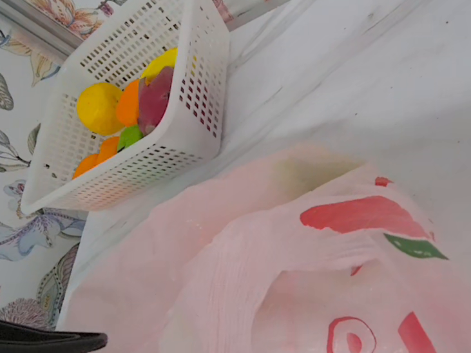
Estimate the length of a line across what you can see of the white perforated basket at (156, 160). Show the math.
Real span ≈ 35.4 cm
Opposite edges: (27, 211), (225, 27)
Span in pixels = √((225 - 27)² + (211 - 27)²) = 270 px
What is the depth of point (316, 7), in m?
0.500
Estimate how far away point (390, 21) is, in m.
0.421
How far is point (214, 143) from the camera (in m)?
0.518
